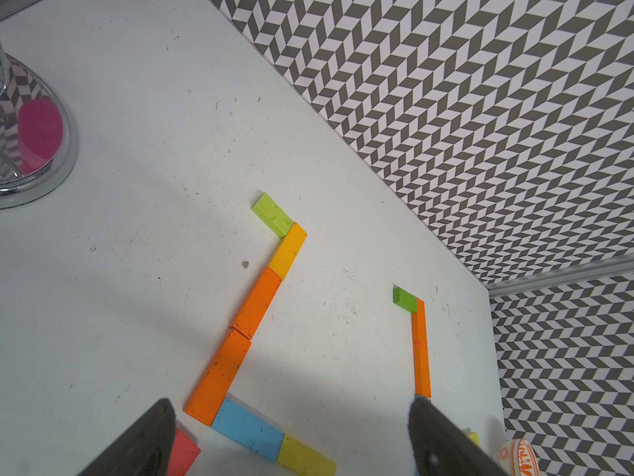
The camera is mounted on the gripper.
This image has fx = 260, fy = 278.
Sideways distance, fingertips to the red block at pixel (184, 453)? Left 0.090 m
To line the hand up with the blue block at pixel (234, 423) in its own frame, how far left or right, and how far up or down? Left 0.048 m, down 0.189 m
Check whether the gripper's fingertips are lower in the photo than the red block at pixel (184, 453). No
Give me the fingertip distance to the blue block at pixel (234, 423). 0.226 m
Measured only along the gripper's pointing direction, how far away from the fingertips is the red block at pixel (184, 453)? 0.080 m
